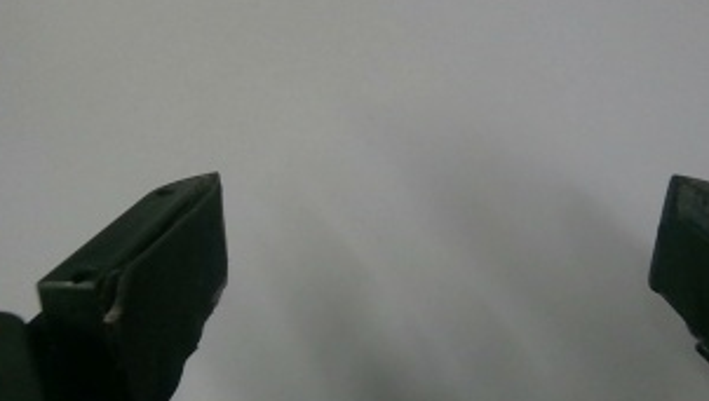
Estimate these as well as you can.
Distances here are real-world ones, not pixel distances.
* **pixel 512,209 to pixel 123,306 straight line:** 118 mm.
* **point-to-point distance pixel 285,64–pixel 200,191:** 123 mm.
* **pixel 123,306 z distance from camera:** 66 mm.
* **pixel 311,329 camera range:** 145 mm.
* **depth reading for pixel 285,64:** 200 mm.
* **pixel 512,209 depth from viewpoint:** 154 mm.
